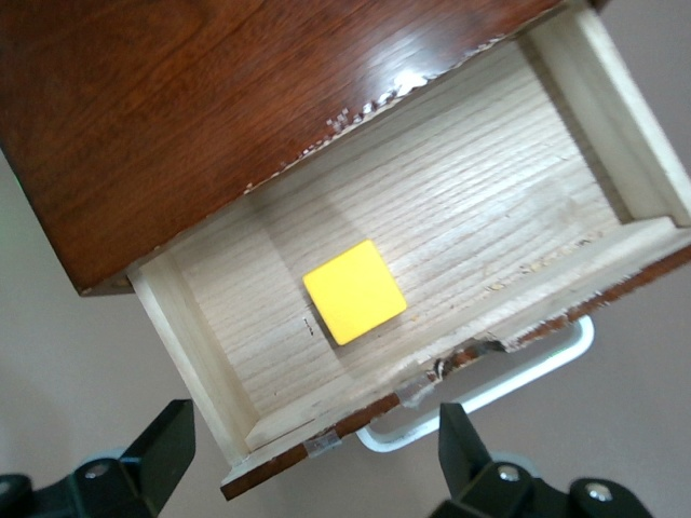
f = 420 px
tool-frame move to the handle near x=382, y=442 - 3.4 cm to the right, then 7.2 cm down, then 10.0 cm forward
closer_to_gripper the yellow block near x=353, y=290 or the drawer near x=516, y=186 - The yellow block
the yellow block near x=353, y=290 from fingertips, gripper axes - 1.5 cm to the right, then 3.0 cm up, then 9.6 cm forward
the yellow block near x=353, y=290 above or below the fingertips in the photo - Above
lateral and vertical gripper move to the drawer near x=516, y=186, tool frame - 13.1 cm to the right, then 9.7 cm up
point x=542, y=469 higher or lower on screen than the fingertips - Lower
